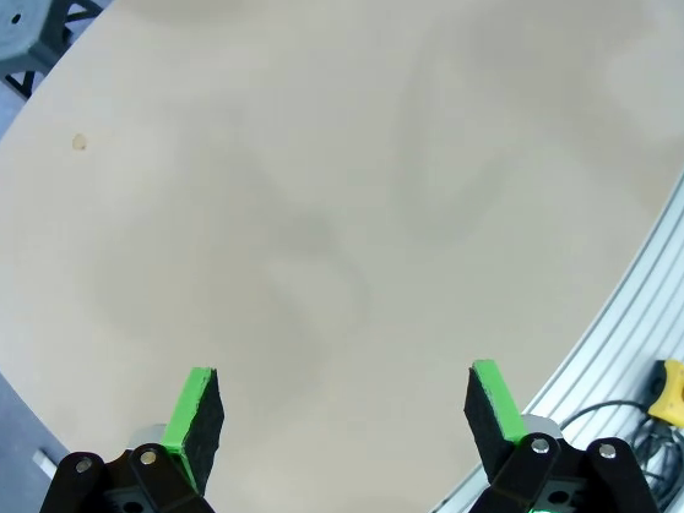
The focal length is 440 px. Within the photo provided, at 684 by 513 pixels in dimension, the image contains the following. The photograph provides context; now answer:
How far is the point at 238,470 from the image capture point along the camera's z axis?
0.37 meters

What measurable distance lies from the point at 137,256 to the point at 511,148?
14.09 inches

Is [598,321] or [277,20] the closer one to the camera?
[277,20]

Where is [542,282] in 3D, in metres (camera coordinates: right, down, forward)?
(0.183, 0.024, 0.379)

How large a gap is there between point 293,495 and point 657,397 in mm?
488

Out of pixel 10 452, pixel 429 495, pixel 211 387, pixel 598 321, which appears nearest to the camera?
pixel 211 387

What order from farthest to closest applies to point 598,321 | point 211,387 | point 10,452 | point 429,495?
point 10,452, point 598,321, point 429,495, point 211,387

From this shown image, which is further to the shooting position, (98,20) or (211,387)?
(98,20)

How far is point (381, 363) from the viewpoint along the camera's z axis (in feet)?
1.24

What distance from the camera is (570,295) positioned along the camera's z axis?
1.243 ft

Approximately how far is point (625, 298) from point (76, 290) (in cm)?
65.4

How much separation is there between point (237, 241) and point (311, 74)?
167mm

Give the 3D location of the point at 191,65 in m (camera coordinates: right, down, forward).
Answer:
(-0.145, -0.183, 0.384)

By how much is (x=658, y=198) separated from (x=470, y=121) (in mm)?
225

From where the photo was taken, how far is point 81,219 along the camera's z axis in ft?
1.25

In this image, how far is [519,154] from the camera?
383 millimetres

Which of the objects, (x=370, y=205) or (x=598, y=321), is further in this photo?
(x=598, y=321)

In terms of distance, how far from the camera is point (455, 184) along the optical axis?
0.38 metres

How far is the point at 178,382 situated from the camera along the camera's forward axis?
0.38m

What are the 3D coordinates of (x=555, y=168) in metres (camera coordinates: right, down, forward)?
(0.202, -0.083, 0.383)

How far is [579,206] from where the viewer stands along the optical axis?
38.2 cm

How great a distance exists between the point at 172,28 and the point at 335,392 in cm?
38.5

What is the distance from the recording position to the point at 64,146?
1.252ft
